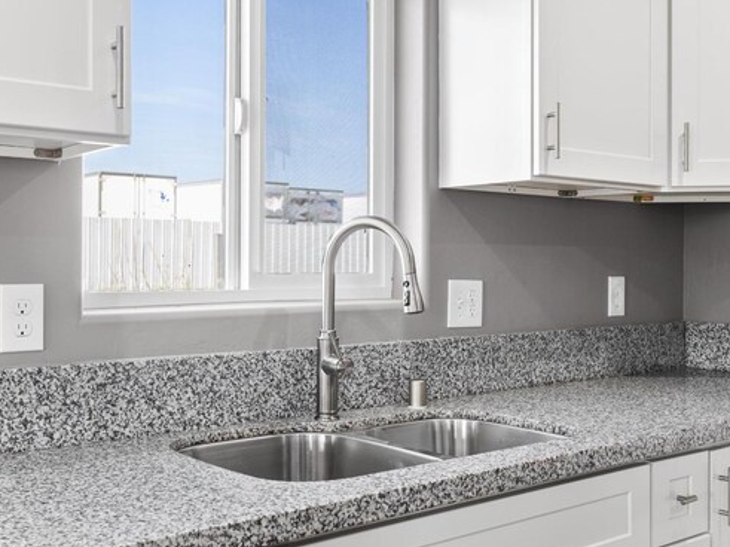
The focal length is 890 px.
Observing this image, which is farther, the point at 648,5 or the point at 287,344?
the point at 648,5

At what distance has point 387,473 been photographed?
1.36 m

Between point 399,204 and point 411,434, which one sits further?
point 399,204

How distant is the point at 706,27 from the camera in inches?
90.0

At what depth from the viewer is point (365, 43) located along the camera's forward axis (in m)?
2.21

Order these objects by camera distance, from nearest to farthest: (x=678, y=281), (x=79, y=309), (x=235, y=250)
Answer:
(x=79, y=309) → (x=235, y=250) → (x=678, y=281)

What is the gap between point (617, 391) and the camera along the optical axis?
2.22 m

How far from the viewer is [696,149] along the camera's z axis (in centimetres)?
230

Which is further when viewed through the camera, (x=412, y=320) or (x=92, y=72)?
(x=412, y=320)

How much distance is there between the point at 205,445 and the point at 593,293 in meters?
1.34

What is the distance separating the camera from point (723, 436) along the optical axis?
5.96 feet

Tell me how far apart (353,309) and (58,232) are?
69 cm

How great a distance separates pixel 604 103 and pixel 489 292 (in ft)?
1.78

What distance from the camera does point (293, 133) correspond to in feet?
6.77

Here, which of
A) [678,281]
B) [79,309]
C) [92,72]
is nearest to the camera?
[92,72]

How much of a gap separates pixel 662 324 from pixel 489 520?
1.54 m

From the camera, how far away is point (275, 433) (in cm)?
172

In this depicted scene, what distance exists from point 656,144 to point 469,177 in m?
0.52

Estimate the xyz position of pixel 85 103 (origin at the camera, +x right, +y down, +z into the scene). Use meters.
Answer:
(-0.41, -0.25, 1.31)

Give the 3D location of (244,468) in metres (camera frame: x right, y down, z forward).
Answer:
(-0.23, 0.37, 1.69)

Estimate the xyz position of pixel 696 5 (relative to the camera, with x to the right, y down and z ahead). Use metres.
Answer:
(0.85, -0.69, 2.29)

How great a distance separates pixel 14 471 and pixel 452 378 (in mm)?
1081

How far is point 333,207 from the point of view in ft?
7.03
